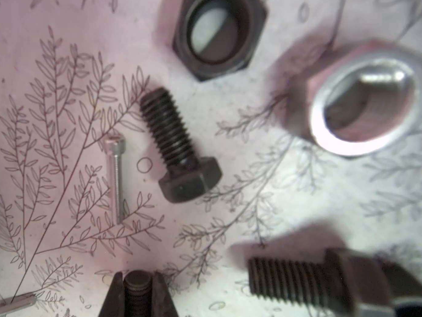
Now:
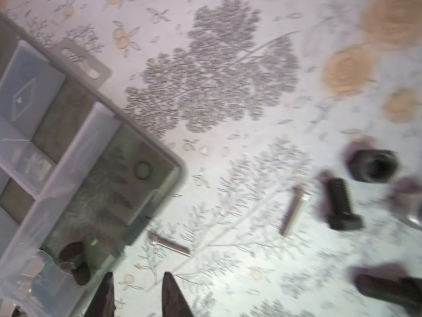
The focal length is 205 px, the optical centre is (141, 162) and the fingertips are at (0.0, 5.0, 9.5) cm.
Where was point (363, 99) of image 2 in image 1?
out of view
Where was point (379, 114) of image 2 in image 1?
out of view
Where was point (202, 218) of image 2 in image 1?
[11, 218]
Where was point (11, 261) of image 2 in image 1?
out of view
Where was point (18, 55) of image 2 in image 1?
out of view
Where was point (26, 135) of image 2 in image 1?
out of view
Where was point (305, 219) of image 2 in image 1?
[142, 183]
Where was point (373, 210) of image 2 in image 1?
[250, 136]
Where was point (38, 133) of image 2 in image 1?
out of view
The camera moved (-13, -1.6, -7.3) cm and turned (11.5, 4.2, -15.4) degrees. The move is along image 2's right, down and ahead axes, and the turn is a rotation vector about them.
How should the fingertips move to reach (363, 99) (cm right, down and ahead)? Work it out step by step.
Same point in image 1: out of view, so can't triangulate
Estimated depth: about 13.7 cm
Right of the camera: about 14.8 cm
Down from the camera: about -4.0 cm
Offset = (right, down, depth) - fingertips = (14.8, -4.0, 13.7) - (0.0, 5.0, 9.5) = (14.8, -9.0, 4.2) cm
Would the fingertips close on that exact spot? no
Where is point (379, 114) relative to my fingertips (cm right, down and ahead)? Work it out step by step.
Same point in image 1: out of view, so can't triangulate
Estimated depth: about 13.5 cm
Right of the camera: about 15.7 cm
Down from the camera: about -3.0 cm
Offset = (right, down, depth) - fingertips = (15.7, -3.0, 13.5) - (0.0, 5.0, 9.5) = (15.7, -8.0, 4.0) cm
Would the fingertips close on that exact spot? no
